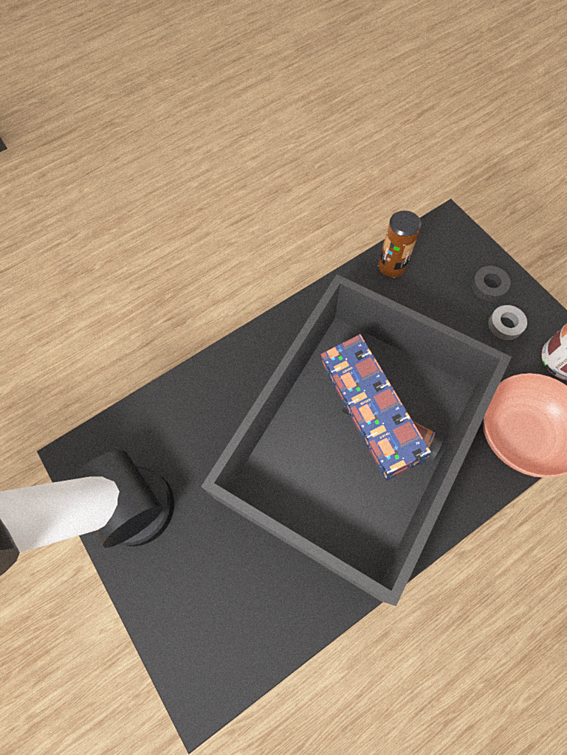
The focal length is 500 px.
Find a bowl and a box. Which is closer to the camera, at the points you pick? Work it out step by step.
Bowl: pixel (529, 425), depth ≈ 83.2 cm
Box: pixel (375, 408), depth ≈ 72.5 cm
Depths: 72.5 < 83.2
Closer: box
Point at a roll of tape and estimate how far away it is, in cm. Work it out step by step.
Position in the image: (511, 315)
Opposite edges: (495, 335), (520, 310)
Size in the image = √((520 − 495)² + (335 − 310)²) = 35 px
Physical size ≈ 6.6 cm
Depth = focal length × physical size / size in the image = 500 × 6.6 / 35 = 94.3 cm
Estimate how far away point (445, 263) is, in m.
0.959
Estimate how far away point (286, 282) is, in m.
1.748
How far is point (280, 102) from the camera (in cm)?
207.2
